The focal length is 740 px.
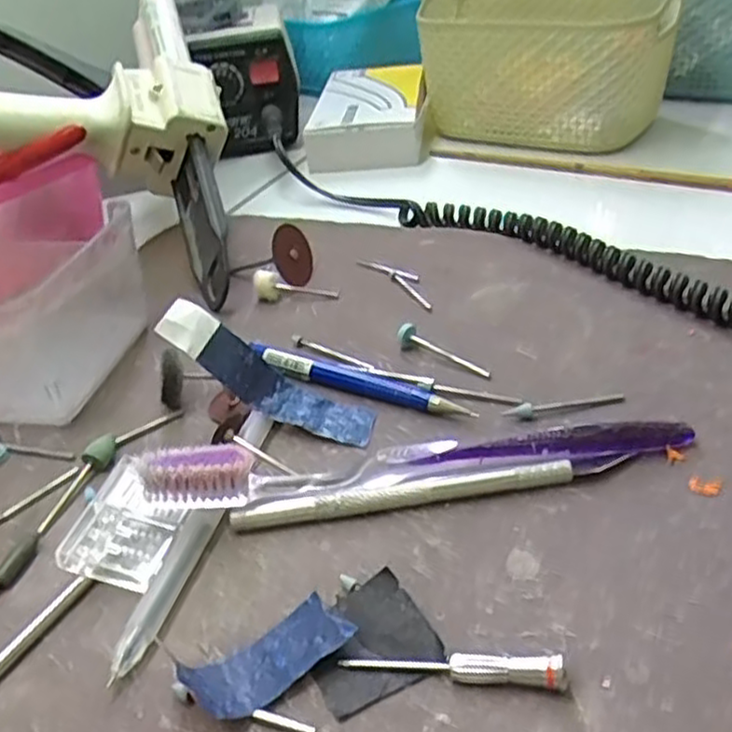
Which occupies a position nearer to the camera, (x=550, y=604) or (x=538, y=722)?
(x=538, y=722)

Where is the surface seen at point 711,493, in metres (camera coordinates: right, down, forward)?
(0.113, 0.042, 0.241)

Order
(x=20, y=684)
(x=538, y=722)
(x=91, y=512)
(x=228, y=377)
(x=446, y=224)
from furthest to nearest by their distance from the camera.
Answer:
(x=446, y=224) > (x=228, y=377) > (x=91, y=512) > (x=20, y=684) > (x=538, y=722)

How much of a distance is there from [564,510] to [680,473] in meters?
0.044

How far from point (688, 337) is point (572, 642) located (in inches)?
6.46

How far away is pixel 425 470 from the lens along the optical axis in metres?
0.249

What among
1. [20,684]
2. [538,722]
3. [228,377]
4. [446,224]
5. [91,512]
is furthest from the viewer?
[446,224]

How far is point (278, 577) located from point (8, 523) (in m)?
0.104

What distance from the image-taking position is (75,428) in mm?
304

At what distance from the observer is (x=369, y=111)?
0.524 metres

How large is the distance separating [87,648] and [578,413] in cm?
18.5

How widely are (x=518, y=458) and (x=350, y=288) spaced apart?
15.6cm

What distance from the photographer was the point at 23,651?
0.716ft

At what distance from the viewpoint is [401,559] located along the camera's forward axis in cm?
23.4

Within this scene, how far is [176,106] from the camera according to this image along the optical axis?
396mm

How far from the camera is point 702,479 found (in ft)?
0.806

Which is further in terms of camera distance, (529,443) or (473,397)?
(473,397)

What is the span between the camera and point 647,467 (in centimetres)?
25.4

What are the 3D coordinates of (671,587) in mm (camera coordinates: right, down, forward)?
(88, 64, 214)

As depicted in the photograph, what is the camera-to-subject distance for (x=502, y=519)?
24.3 centimetres

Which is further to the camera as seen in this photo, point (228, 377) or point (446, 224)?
point (446, 224)

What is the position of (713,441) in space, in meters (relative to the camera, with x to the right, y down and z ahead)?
(0.123, 0.027, 0.261)

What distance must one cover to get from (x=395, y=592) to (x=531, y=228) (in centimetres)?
23.5
